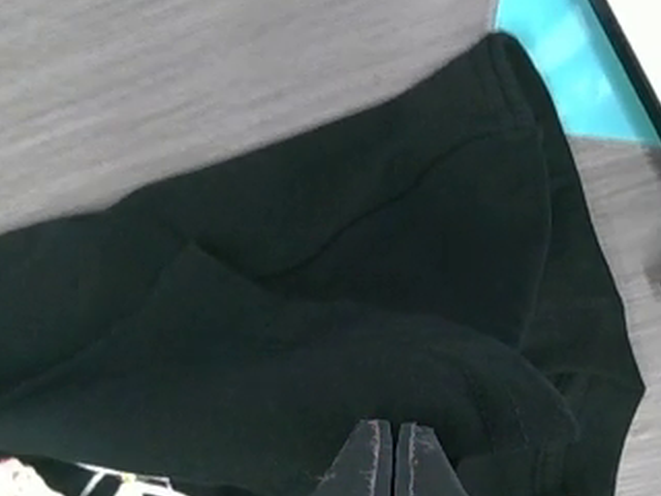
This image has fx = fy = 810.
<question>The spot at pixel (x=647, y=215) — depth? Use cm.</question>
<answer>28.5 centimeters</answer>
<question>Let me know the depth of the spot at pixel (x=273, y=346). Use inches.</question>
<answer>11.9 inches</answer>
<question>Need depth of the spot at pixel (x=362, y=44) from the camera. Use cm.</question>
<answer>31.4 centimeters</answer>
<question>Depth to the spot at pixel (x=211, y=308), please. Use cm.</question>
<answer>32.2 centimeters</answer>
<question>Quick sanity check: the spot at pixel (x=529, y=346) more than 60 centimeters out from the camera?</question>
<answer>no</answer>
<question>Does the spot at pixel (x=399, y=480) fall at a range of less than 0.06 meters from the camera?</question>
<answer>no</answer>
